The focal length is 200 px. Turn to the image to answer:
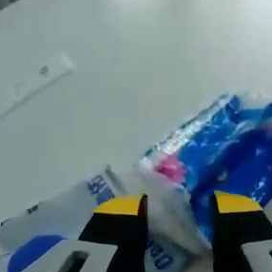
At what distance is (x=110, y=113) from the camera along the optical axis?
218mm

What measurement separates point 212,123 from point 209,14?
27.2cm

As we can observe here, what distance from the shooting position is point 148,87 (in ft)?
0.77

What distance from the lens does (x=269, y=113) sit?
160 millimetres

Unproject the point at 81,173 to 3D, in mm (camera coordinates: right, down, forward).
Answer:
(-52, 36, 185)

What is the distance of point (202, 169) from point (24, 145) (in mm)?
190

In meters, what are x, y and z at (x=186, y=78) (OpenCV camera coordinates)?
(0.062, -0.070, 0.235)

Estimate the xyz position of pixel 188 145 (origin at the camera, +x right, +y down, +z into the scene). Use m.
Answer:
(0.050, 0.009, 0.187)

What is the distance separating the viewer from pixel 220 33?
0.29 m

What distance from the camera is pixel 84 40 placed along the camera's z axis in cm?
30.4

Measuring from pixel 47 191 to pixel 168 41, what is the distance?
10.23 inches

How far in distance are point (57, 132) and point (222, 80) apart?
206mm

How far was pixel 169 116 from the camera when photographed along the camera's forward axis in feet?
0.69

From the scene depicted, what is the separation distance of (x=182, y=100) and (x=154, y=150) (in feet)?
0.23

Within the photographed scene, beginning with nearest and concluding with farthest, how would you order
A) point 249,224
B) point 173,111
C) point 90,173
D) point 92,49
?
point 249,224
point 90,173
point 173,111
point 92,49

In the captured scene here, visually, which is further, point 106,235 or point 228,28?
point 228,28

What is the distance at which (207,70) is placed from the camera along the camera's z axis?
24.1 cm

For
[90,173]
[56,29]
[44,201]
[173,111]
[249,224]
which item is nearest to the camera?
[249,224]

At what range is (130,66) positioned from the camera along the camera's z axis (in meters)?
0.26

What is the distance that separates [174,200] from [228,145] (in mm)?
61

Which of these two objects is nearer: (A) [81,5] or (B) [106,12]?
(B) [106,12]

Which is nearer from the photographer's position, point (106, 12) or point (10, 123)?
point (10, 123)

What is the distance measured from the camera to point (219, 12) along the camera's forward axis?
0.33m
